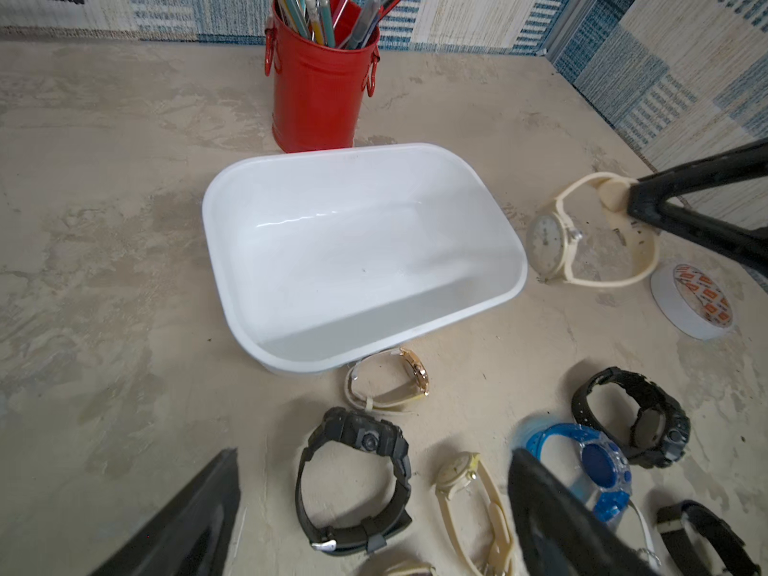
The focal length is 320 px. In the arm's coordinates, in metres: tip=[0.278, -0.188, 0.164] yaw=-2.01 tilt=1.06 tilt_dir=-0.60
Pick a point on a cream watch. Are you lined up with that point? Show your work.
Cream watch: at (392, 401)
Spot straight below the gripper: (318, 483)
Gap right in the image ≈ 0.053 m
Gap up in the image ≈ 0.052 m
Image right, in the arm's axes = (cos(yaw), sin(yaw)) = (cos(-2.01), sin(-2.01)) = (-0.425, -0.905)
Image up, in the arm's axes = (-sin(yaw), cos(yaw)) = (0.905, -0.425)
Move = gap right × image right + gap up × image up = 0.053 × (-0.425, -0.905) + 0.052 × (0.905, -0.425) = (0.025, -0.070) m
Goal = tip + move = (0.278, -0.188) + (0.025, -0.070) = (0.303, -0.258) m
Distance to move = √(0.025² + (-0.070)²) = 0.074 m
Lined up (within 0.02 m)? 0.074 ≥ 0.02, so no
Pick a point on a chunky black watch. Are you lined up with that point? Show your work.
Chunky black watch: at (348, 426)
Spot straight below the gripper: (318, 483)
Gap right in the image ≈ 0.010 m
Gap up in the image ≈ 0.026 m
Image right, in the arm's axes = (cos(yaw), sin(yaw)) = (cos(-2.01), sin(-2.01)) = (-0.425, -0.905)
Image up, in the arm's axes = (-sin(yaw), cos(yaw)) = (0.905, -0.425)
Move = gap right × image right + gap up × image up = 0.010 × (-0.425, -0.905) + 0.026 × (0.905, -0.425) = (0.019, -0.020) m
Goal = tip + move = (0.278, -0.188) + (0.019, -0.020) = (0.297, -0.208) m
Distance to move = √(0.019² + (-0.020)²) = 0.028 m
Lined up (within 0.02 m)? 0.028 ≥ 0.02, so no
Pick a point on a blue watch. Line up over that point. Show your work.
Blue watch: at (604, 461)
Spot straight below the gripper: (318, 483)
Gap right in the image ≈ 0.215 m
Gap up in the image ≈ 0.014 m
Image right, in the arm's axes = (cos(yaw), sin(yaw)) = (cos(-2.01), sin(-2.01)) = (-0.425, -0.905)
Image up, in the arm's axes = (-sin(yaw), cos(yaw)) = (0.905, -0.425)
Move = gap right × image right + gap up × image up = 0.215 × (-0.425, -0.905) + 0.014 × (0.905, -0.425) = (-0.079, -0.201) m
Goal = tip + move = (0.278, -0.188) + (-0.079, -0.201) = (0.199, -0.389) m
Distance to move = √((-0.079)² + (-0.201)²) = 0.216 m
Lined up already (within 0.02 m)? 0.216 ≥ 0.02, so no
